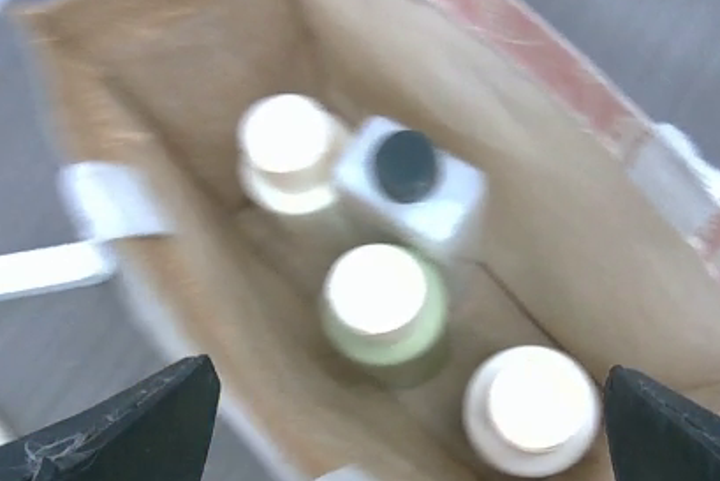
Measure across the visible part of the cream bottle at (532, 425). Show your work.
Real size ≈ 6.5 cm
Edge pixels: (532, 346), (532, 476)
Size in pixels = 476 − 346 = 130 px
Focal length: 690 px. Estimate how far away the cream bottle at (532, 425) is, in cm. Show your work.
Depth = focal length × real size / size in pixels = 690 × 6.5 / 130 = 34.5 cm
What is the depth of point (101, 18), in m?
0.288
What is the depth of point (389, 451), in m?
0.347
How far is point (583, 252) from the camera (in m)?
0.362
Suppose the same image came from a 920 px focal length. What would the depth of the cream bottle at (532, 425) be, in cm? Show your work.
Depth = focal length × real size / size in pixels = 920 × 6.5 / 130 = 46.0 cm
